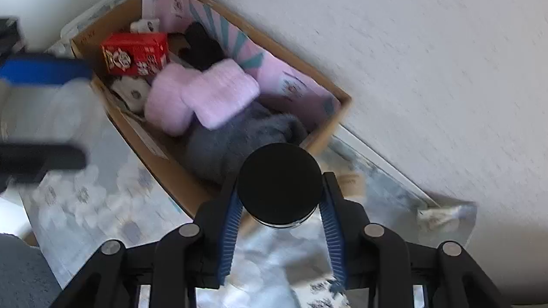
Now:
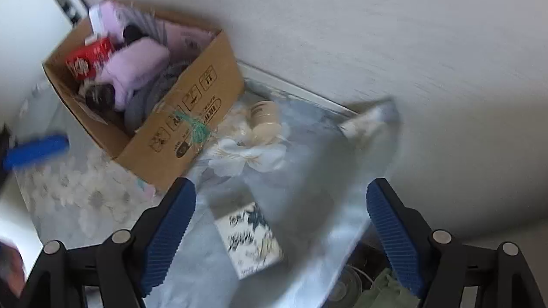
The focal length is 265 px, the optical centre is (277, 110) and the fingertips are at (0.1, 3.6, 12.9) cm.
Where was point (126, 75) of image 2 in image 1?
[215, 113]
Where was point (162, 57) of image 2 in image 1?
[253, 95]
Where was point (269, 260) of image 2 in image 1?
out of view
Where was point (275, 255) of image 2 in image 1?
out of view
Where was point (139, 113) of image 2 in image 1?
[218, 159]
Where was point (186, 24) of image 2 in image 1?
[298, 69]
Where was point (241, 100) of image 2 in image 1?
[323, 156]
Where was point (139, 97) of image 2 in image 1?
[220, 139]
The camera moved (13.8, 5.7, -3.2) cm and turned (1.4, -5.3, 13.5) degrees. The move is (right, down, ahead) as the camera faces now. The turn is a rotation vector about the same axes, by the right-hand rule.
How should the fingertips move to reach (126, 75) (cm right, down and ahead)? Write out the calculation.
Same point in image 1: (215, 113)
Lens distortion: too large to triangulate
Depth by eye ≈ 26.7 cm
Right of the camera ≈ -17.4 cm
Down from the camera ≈ -3.9 cm
Offset = (right, down, depth) - fingertips = (-17.4, -3.9, 26.7) - (0.1, 3.6, 12.9) = (-17.5, -7.5, 13.8) cm
Is that point where the fingertips would close? no
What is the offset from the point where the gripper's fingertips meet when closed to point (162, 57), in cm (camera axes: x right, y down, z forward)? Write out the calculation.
Same point in image 1: (253, 95)
Lens distortion: too large to triangulate
Depth by eye ≈ 29.3 cm
Right of the camera ≈ -13.9 cm
Down from the camera ≈ -6.3 cm
Offset = (right, down, depth) - fingertips = (-13.9, -6.3, 29.3) - (0.1, 3.6, 12.9) = (-14.0, -9.9, 16.4) cm
Is that point where the fingertips would close? no
